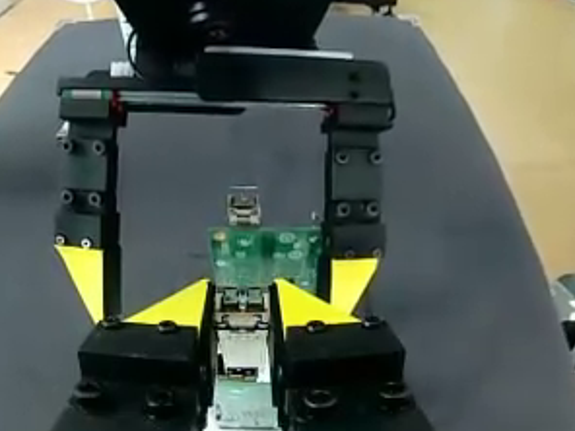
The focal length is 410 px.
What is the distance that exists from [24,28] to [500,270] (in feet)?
10.25

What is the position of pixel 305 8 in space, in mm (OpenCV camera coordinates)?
(6, -60, 110)

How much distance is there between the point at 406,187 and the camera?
0.41 metres

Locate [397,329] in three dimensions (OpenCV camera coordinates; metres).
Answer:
(0.088, 0.094, 0.315)

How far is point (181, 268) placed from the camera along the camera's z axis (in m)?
0.34

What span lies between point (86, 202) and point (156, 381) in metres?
0.09

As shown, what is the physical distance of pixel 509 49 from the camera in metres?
2.13

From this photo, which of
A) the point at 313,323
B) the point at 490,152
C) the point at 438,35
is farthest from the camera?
the point at 438,35

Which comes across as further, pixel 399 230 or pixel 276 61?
pixel 399 230

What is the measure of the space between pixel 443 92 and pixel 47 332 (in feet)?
1.78

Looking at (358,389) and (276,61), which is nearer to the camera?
(358,389)

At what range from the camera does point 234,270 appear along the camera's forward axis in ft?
0.67

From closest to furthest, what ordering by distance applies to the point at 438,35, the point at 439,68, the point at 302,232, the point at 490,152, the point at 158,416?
the point at 158,416 → the point at 302,232 → the point at 490,152 → the point at 439,68 → the point at 438,35

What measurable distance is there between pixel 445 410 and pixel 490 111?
1.79m

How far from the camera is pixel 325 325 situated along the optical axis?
10.6 cm

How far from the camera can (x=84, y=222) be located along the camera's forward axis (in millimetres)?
147

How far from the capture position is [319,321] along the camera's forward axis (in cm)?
10.8

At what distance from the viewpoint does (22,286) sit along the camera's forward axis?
31.6 cm

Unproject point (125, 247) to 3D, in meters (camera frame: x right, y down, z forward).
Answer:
(-0.146, 0.033, 0.353)

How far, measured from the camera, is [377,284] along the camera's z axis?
1.117ft

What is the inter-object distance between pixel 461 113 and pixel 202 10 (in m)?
0.47

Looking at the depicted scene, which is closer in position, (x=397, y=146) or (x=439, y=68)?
(x=397, y=146)

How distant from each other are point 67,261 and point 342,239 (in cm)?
10.9
